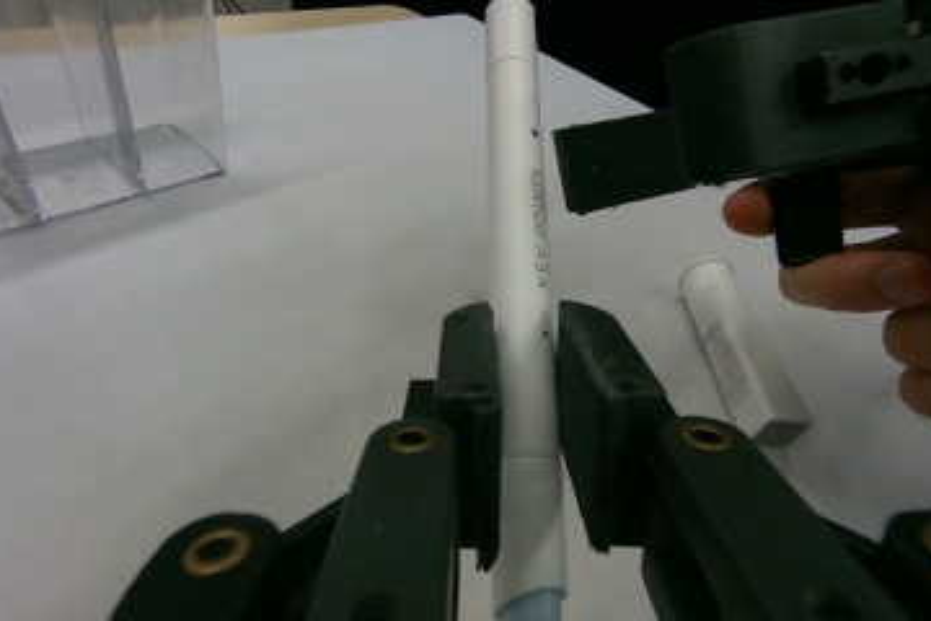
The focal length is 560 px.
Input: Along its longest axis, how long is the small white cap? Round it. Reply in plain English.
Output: The maximum extent of the small white cap is roughly 9 centimetres.
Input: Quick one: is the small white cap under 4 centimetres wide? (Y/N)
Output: Y
